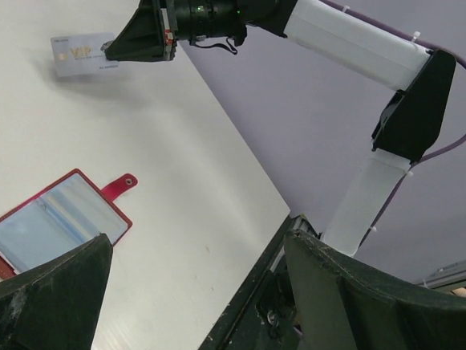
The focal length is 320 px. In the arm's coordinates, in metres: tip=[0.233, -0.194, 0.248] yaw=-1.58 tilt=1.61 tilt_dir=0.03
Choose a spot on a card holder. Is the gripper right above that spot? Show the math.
Card holder: at (70, 212)
Spot straight below the gripper: (22, 348)
Gap right in the picture ≈ -0.007 m, after correcting for the viewing angle (in raw pixels, the point is right of the landing spot)
Gap up in the picture ≈ 0.146 m
Picture right, in the arm's axes = (cos(yaw), sin(yaw)) = (cos(-1.58), sin(-1.58)) = (-0.009, -1.000)
Picture up, in the arm's axes = (-sin(yaw), cos(yaw)) = (1.000, -0.009)
Move = gap right × picture right + gap up × picture up = -0.007 × (-0.009, -1.000) + 0.146 × (1.000, -0.009) = (0.146, 0.006) m
Target = tip + move = (0.233, -0.194) + (0.146, 0.006) = (0.379, -0.188) m
Length of the move = √(0.146² + 0.006²) = 0.146 m
Lined up (within 0.02 m)? 0.146 ≥ 0.02, so no
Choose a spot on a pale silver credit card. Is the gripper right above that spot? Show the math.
Pale silver credit card: at (78, 54)
Spot straight below the gripper: (22, 348)
Gap right in the picture ≈ -0.089 m, after correcting for the viewing angle (in raw pixels, the point is right of the landing spot)
Gap up in the picture ≈ 0.366 m
Picture right, in the arm's axes = (cos(yaw), sin(yaw)) = (cos(-1.58), sin(-1.58)) = (-0.009, -1.000)
Picture up, in the arm's axes = (-sin(yaw), cos(yaw)) = (1.000, -0.009)
Move = gap right × picture right + gap up × picture up = -0.089 × (-0.009, -1.000) + 0.366 × (1.000, -0.009) = (0.367, 0.086) m
Target = tip + move = (0.233, -0.194) + (0.367, 0.086) = (0.600, -0.108) m
Length of the move = √(0.367² + 0.086²) = 0.377 m
Lined up (within 0.02 m)? 0.377 ≥ 0.02, so no
